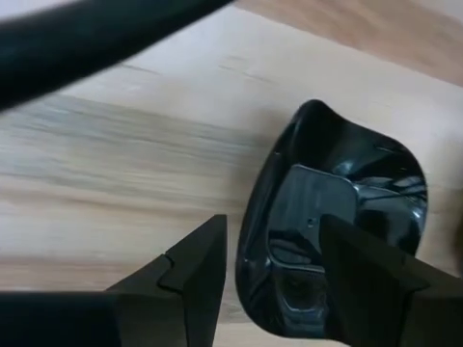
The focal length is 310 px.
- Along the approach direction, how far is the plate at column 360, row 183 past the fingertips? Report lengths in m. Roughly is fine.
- 0.02 metres
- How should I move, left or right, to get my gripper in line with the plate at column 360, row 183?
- right
